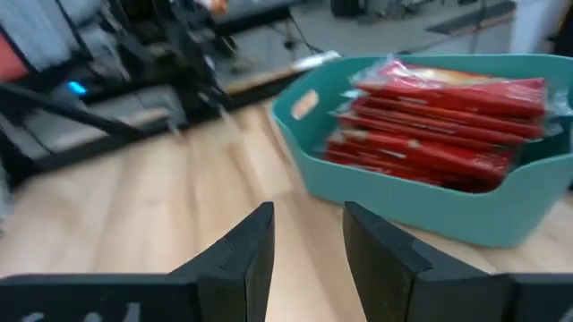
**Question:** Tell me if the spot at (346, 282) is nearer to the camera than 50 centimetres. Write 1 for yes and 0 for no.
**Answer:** 1

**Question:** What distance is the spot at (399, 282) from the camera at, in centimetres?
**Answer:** 6.3 centimetres.

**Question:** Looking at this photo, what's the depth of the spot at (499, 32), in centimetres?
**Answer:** 271.0 centimetres.

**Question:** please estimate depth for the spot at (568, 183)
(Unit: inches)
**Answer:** 8.0 inches.

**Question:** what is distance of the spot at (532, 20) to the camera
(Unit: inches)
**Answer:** 72.9 inches.

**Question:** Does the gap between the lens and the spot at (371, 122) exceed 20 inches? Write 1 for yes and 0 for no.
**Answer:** 0

